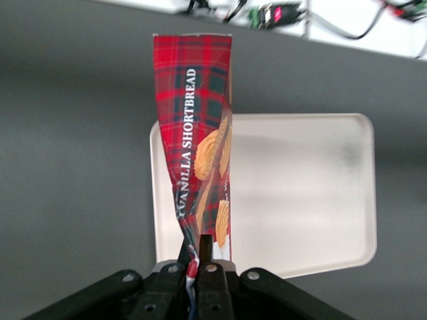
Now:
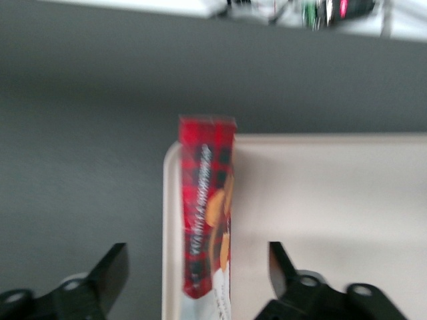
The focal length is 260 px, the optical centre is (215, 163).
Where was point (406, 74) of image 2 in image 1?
[318, 67]
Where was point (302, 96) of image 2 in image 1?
[247, 82]
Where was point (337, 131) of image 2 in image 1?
[271, 109]
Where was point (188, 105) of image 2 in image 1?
hidden
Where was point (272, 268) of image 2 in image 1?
on the gripper
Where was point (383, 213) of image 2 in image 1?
[299, 165]
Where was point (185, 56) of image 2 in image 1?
hidden
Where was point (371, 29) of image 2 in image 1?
[296, 31]
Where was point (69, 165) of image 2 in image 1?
[65, 140]
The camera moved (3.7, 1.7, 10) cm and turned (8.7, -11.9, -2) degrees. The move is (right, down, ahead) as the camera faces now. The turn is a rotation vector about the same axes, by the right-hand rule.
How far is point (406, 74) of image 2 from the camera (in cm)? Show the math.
In image 1: (318, 67)
Lens distortion: small
Corrected for the turn = (318, 67) rotated by (-8.7, 11.9, 2) degrees = (384, 107)
Parallax in y = 107 - 74 = 33 px
Pixels from centre = 107 - 163 = -56 px
Depth = (focal length * move down - pixels from centre * move ahead) / parallax = (260 * 1.7 - (-56) * 10) / 33 = (442 - (-560)) / 33 = 1002 / 33 = 30.4 cm
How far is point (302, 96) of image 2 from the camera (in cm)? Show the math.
In image 1: (247, 82)
Lens distortion: small
Corrected for the turn = (247, 82) rotated by (-8.7, 11.9, 2) degrees = (304, 123)
Parallax in y = 123 - 96 = 27 px
Pixels from centre = 123 - 163 = -40 px
Depth = (focal length * move down - pixels from centre * move ahead) / parallax = (260 * 1.7 - (-40) * 10) / 27 = (442 - (-400)) / 27 = 842 / 27 = 31.2 cm
